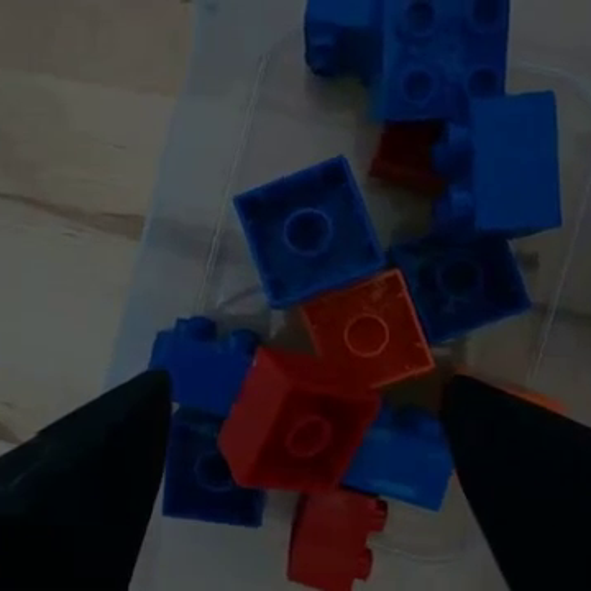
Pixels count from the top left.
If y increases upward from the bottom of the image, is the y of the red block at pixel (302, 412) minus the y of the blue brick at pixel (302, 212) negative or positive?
negative
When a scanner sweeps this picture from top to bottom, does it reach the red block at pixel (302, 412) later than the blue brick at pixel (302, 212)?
yes
